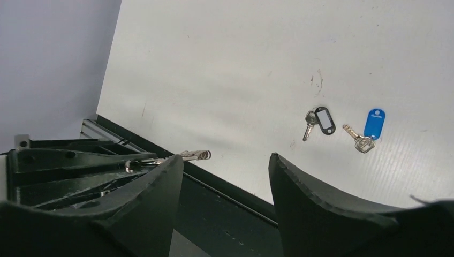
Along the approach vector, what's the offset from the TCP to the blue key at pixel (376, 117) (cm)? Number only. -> 15.2
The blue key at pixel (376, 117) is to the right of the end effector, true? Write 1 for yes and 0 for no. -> 1
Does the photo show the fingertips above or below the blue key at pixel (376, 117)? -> below
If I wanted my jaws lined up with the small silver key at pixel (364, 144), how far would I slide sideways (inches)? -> right: 8.3
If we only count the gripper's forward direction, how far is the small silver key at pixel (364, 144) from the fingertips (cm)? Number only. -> 12.5
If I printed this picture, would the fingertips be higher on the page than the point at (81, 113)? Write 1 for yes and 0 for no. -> 0
